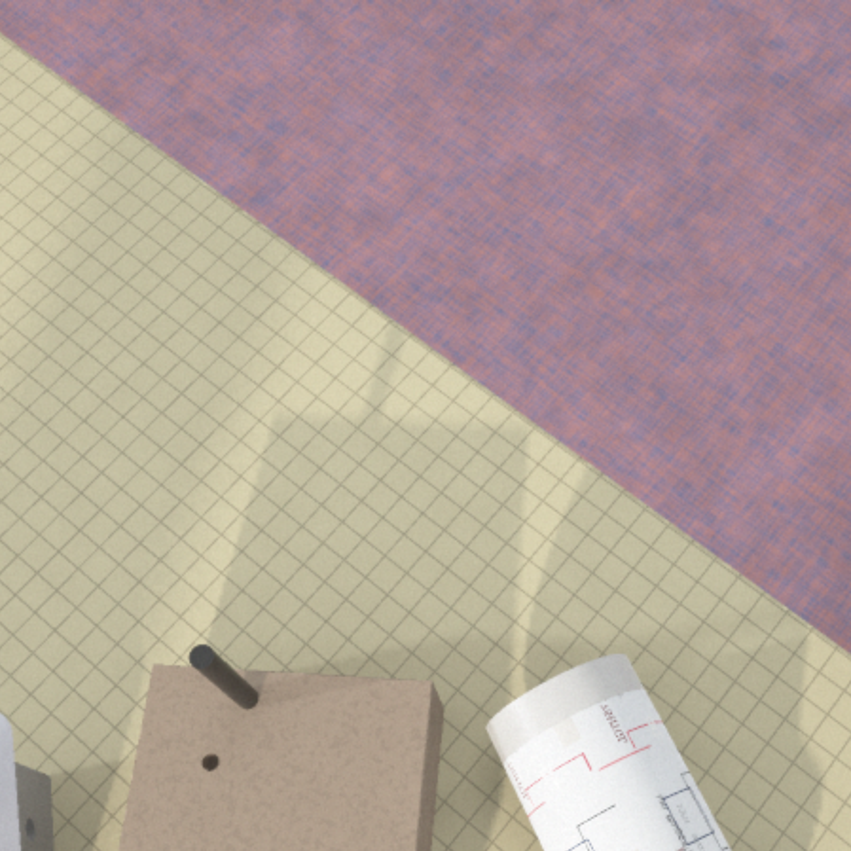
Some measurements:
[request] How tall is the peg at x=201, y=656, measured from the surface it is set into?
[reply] ~6 centimetres
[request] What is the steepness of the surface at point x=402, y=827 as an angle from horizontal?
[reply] ~0 degrees
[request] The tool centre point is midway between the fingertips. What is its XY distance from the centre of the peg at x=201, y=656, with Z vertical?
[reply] ~13 centimetres
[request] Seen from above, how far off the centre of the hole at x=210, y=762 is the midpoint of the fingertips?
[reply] ~13 centimetres
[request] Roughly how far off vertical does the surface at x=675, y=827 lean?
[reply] ~64 degrees
